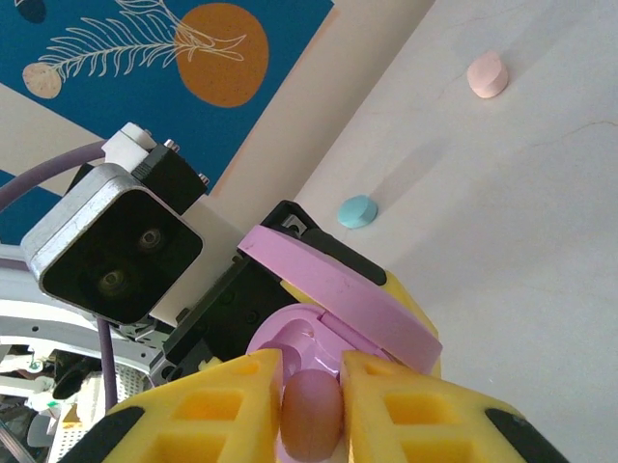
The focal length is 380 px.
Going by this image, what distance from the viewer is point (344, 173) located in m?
0.64

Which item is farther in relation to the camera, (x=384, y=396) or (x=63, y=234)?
(x=63, y=234)

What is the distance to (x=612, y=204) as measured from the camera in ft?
1.01

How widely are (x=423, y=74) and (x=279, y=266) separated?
1.943 feet

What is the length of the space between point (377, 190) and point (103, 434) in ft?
1.70

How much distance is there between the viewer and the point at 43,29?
21.23 inches

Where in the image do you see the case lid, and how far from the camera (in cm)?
[338, 289], 8.3 cm

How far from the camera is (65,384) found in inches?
29.18

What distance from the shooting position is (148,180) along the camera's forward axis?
0.13 meters

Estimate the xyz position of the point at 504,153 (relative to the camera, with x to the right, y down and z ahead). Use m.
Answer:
(0.216, -0.083, 0.409)

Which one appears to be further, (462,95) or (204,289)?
(462,95)

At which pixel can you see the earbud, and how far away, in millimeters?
(311, 417), 80 millimeters

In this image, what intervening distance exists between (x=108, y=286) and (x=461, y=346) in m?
0.32

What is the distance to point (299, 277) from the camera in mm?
86

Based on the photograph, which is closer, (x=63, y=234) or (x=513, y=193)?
(x=63, y=234)

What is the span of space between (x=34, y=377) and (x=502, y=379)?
4.484 ft

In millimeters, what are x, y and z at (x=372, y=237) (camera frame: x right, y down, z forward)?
(90, 10, 512)

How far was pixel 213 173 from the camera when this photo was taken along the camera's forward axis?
2.325ft

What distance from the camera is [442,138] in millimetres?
493
